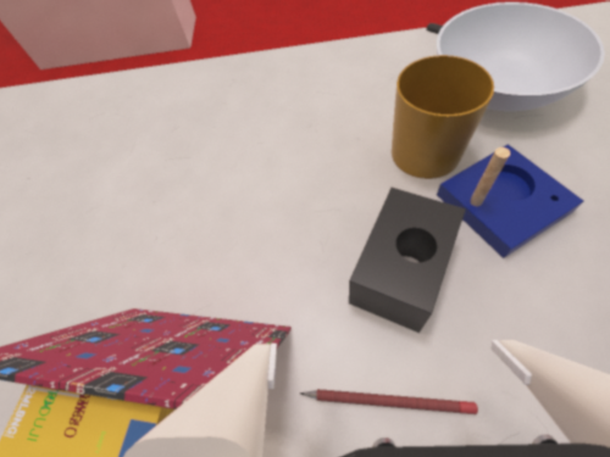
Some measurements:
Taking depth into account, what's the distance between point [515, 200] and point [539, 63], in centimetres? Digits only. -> 19
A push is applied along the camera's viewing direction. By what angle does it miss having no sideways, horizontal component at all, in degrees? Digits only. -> 32
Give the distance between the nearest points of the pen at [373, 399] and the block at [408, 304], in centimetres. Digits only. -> 5
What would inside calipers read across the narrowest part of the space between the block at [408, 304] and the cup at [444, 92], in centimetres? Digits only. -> 5
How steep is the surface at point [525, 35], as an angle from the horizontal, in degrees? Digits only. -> 53
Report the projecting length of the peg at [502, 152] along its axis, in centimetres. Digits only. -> 6
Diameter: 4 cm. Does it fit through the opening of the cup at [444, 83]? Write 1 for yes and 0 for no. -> 1
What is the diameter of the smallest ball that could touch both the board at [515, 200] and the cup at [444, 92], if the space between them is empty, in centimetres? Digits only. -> 1
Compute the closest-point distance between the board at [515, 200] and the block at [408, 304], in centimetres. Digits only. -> 2
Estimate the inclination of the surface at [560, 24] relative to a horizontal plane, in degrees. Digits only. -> 72
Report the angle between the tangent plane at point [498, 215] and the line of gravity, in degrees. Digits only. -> 90
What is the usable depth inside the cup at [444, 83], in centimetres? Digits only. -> 8
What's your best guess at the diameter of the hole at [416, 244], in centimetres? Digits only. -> 3
